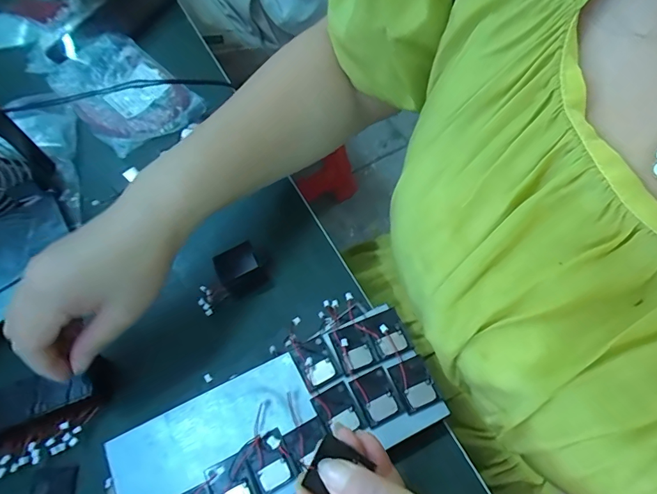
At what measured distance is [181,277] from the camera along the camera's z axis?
14.08 inches

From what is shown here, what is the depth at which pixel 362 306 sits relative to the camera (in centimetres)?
31.1

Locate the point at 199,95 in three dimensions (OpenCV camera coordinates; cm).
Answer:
(-13.4, -15.8, 45.0)

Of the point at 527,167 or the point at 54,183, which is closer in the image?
the point at 527,167

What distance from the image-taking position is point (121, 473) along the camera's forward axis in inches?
10.16

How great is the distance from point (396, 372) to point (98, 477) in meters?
0.21

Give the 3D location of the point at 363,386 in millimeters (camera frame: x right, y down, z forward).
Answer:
(22, 88, 274)

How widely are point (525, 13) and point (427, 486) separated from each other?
0.26 meters

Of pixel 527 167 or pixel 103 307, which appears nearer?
pixel 527 167

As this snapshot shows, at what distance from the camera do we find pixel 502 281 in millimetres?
188

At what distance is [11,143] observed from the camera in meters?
0.38

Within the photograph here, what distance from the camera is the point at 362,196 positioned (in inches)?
48.97

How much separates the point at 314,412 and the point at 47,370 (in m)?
0.16

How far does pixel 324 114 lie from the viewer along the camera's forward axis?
13.35 inches

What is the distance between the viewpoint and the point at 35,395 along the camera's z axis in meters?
0.30

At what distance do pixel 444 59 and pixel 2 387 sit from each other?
37.2 cm

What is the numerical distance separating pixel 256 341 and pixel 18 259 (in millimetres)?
232

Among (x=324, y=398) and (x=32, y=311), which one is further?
(x=324, y=398)

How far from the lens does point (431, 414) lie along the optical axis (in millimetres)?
264

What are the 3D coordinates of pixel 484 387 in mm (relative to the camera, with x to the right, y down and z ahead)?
(74, 67, 205)

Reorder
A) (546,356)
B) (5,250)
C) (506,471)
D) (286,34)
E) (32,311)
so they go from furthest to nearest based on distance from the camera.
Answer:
(286,34)
(5,250)
(506,471)
(32,311)
(546,356)

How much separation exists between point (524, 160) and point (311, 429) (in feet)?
0.63

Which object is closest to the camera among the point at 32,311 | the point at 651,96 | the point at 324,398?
the point at 651,96
